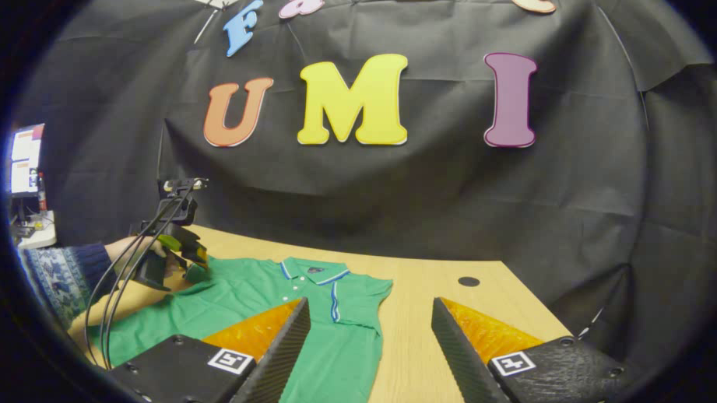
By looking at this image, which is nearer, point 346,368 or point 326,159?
point 346,368

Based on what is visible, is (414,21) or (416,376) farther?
(414,21)

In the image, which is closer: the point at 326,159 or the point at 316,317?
the point at 316,317

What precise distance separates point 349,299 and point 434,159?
0.458 metres

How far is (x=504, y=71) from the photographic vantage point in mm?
519

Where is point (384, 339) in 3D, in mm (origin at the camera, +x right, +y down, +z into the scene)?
(38, 247, 335)

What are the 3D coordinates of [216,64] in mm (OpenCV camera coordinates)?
(-675, -705, 843)

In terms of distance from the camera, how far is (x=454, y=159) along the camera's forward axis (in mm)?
633

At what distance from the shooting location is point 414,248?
72.2 centimetres

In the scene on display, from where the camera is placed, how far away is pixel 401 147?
67.0 centimetres

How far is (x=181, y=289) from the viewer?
1.290ft

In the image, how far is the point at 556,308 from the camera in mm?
524

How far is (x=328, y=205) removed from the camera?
0.760 meters

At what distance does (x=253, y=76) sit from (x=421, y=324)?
41.10 inches

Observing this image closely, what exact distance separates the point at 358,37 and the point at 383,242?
76.6 cm

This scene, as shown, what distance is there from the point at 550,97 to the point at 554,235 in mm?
450

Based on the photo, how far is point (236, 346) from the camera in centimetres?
8.2
